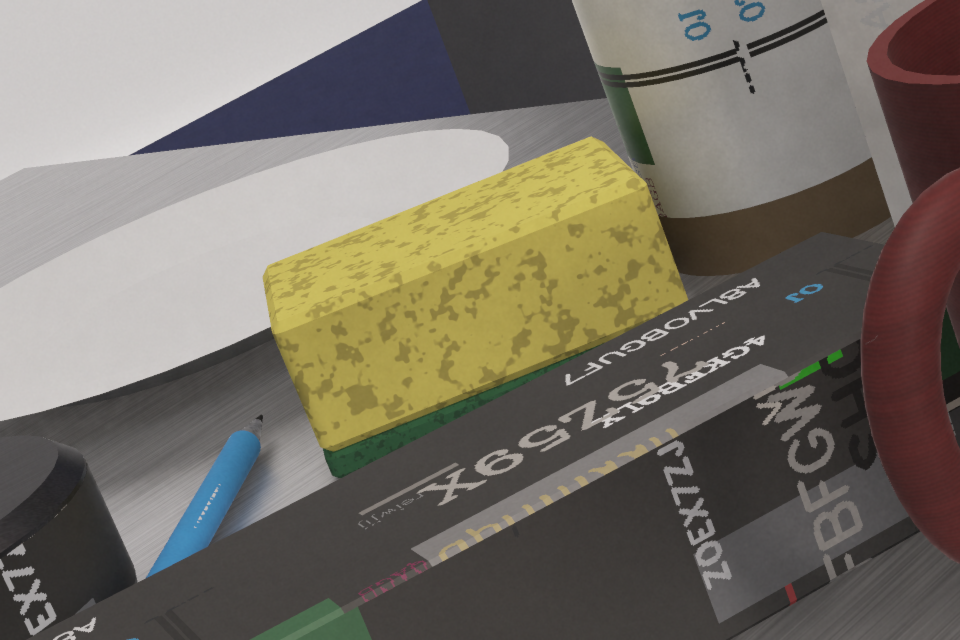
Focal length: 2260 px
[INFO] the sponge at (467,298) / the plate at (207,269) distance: 231 millimeters
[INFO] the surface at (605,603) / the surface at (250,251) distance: 371 millimeters
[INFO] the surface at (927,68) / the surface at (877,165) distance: 103 millimeters
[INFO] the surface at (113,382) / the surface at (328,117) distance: 4279 millimeters
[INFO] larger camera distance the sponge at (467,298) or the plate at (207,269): the plate
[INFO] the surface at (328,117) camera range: 4828 millimeters
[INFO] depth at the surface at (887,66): 318 millimeters
